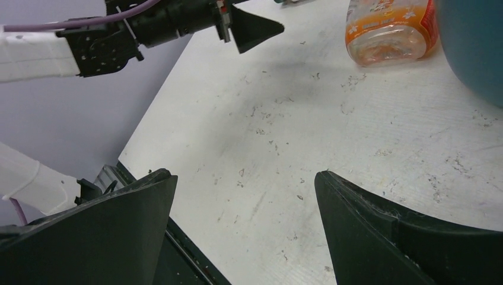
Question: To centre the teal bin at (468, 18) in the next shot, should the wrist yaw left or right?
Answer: right

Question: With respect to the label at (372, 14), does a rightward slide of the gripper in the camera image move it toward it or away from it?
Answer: toward it

